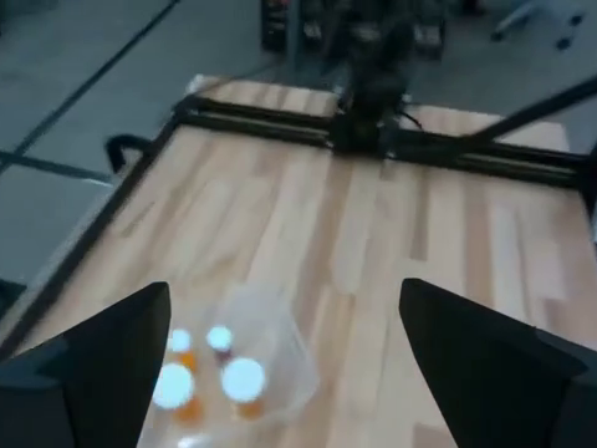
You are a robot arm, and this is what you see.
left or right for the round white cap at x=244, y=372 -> left
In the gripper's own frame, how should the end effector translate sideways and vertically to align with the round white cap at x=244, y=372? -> left by 1.3 cm, down by 23.1 cm
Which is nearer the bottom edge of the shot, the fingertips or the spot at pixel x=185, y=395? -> the spot at pixel x=185, y=395
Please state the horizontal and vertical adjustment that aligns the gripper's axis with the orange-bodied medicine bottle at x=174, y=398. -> left by 8.3 cm, down by 24.3 cm
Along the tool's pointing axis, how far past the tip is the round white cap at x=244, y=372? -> 24.9 cm
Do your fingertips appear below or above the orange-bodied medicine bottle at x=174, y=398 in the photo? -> above
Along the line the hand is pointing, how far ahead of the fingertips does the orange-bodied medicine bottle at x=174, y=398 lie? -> 22.4 cm
